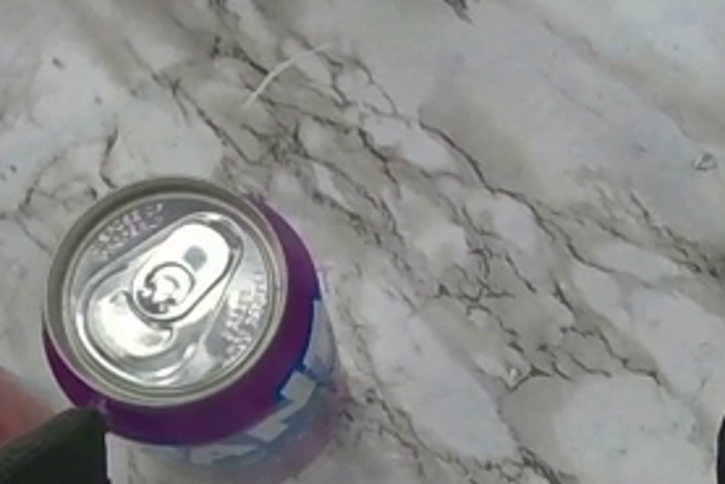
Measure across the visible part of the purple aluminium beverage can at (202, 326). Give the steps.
Physical size ≈ 5.9 cm
Endpoints: (140, 440), (266, 210)
Apparent size = √((266 - 140)² + (440 - 210)²) = 262 px
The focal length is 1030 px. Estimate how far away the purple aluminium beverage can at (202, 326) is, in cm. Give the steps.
Distance from the camera = focal length × physical size / apparent size = 1030 × 5.9 / 262 = 23.2 cm
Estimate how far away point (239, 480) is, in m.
0.329
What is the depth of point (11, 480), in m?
0.116
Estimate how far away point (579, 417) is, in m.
0.340
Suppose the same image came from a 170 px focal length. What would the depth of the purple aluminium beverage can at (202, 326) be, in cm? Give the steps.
Distance from the camera = focal length × physical size / apparent size = 170 × 5.9 / 262 = 3.8 cm
